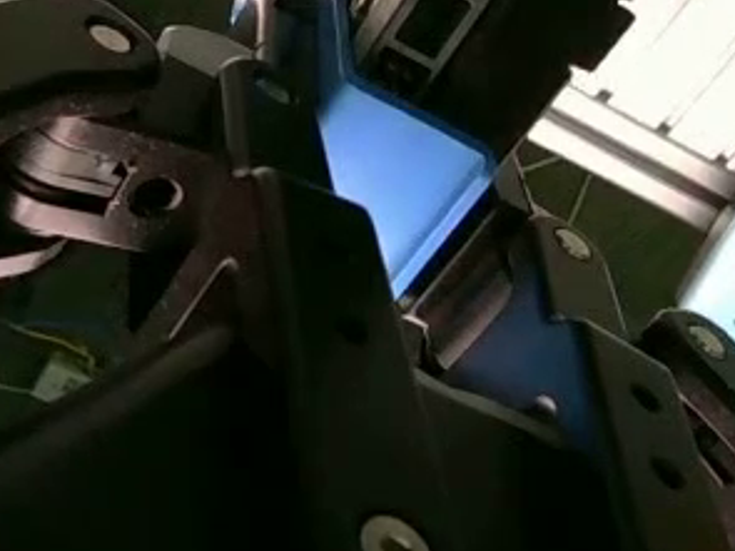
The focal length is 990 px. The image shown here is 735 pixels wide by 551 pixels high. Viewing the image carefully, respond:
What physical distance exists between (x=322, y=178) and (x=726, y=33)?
44.3 centimetres

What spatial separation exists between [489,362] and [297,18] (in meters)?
0.06

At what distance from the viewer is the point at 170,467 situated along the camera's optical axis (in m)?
0.07

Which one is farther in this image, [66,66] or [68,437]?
[66,66]

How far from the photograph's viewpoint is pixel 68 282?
1591 mm

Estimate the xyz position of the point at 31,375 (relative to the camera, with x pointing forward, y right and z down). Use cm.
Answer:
(172.0, -59.0, 17.5)

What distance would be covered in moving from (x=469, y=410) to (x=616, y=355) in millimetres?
20

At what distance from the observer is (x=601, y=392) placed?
0.328 feet

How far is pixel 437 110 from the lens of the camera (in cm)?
13.0

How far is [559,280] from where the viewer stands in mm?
120

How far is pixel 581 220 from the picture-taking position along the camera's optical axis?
63.65 inches

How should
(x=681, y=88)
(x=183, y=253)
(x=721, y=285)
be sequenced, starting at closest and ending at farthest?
(x=183, y=253), (x=681, y=88), (x=721, y=285)

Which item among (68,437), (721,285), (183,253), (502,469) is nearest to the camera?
(68,437)

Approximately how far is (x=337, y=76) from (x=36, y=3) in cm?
4.0

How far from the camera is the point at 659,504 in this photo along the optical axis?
0.295ft

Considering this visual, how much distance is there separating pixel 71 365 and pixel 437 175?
65.82 inches

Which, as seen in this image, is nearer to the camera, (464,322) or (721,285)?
(464,322)

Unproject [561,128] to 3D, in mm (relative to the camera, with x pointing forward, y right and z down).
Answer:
(521, 101, -78)

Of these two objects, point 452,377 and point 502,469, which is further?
point 452,377

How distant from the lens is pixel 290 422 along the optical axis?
75 mm

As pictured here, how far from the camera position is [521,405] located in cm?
11.0

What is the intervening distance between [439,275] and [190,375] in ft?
0.20

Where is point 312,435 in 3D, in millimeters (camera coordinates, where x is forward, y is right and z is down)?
(74, -4, 11)
